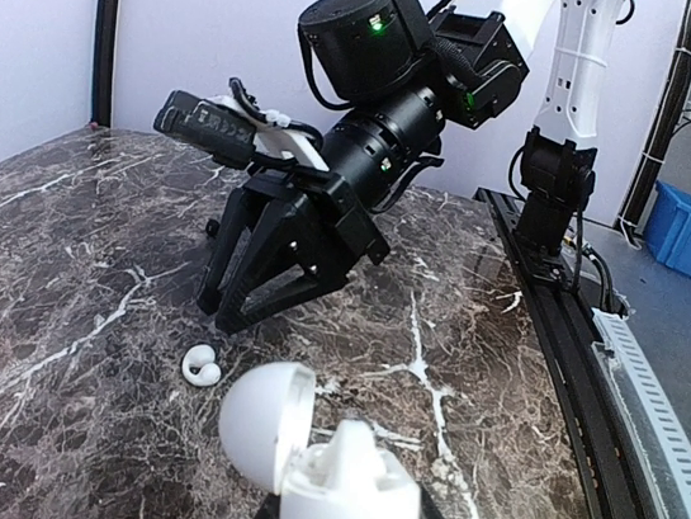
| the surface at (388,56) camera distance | 236 millimetres. |
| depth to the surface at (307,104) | 696 millimetres. |
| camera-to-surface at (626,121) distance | 619 millimetres. |
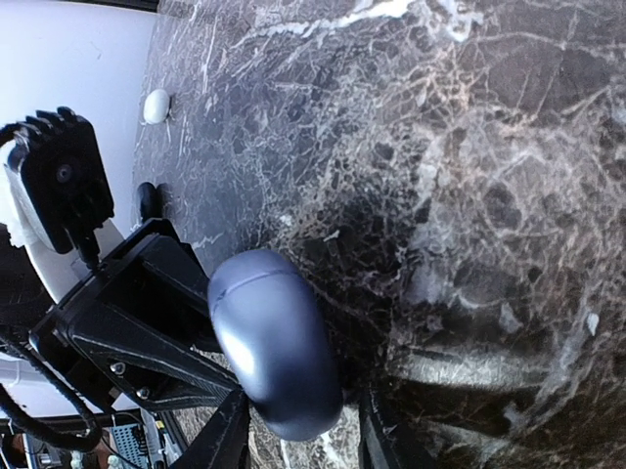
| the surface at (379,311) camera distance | 95 millimetres. |
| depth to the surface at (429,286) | 81 millimetres. |
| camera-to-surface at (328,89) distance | 113 millimetres. |
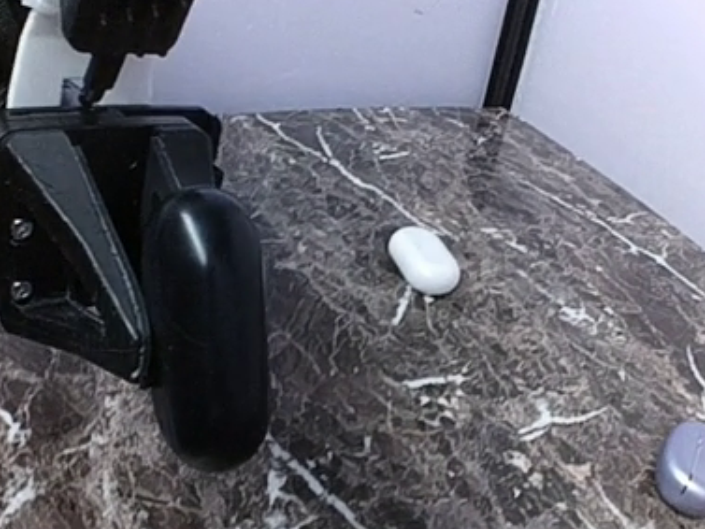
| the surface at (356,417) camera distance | 334 millimetres. |
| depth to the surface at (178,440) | 138 millimetres. |
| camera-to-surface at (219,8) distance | 646 millimetres. |
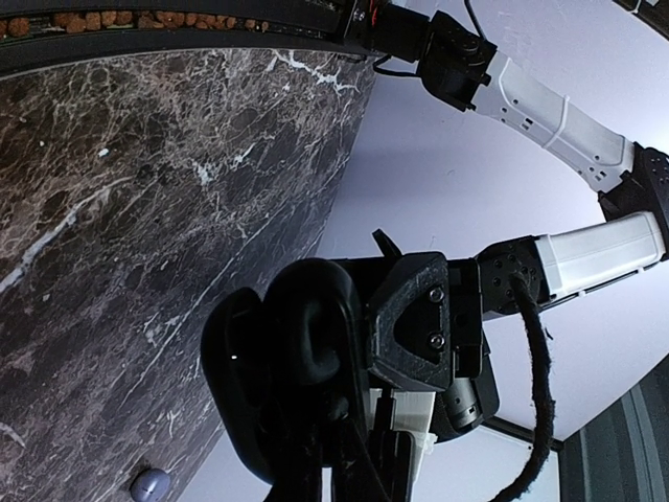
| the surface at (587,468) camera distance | 1817 millimetres. |
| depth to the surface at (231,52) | 181 millimetres. |
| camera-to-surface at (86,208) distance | 136 millimetres. |
